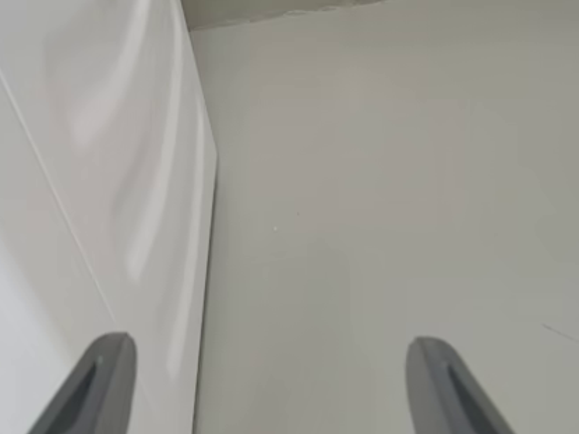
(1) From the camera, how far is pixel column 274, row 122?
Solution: About 29.7 in.
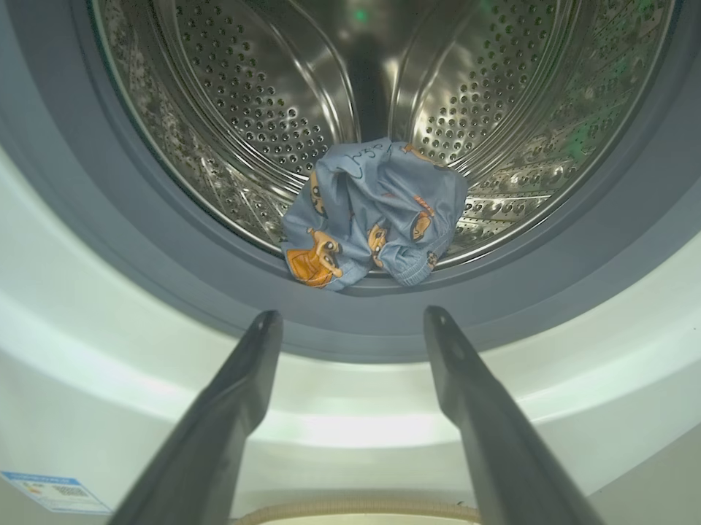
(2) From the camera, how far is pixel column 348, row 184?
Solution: About 9.5 in.
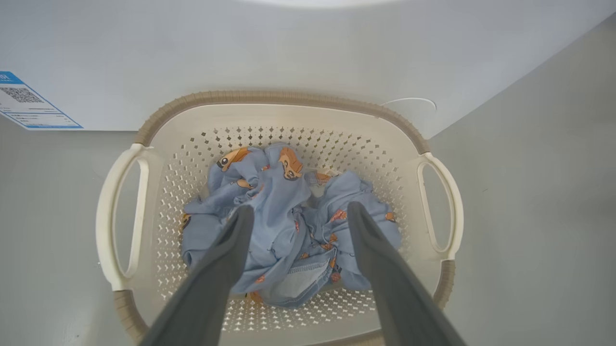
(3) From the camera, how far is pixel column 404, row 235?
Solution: About 10.9 in.
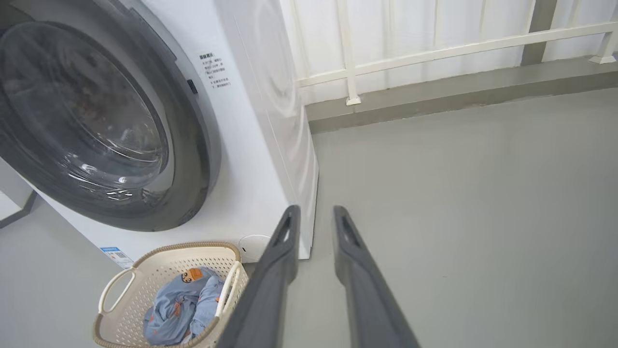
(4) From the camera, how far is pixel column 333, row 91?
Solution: About 47.3 in.
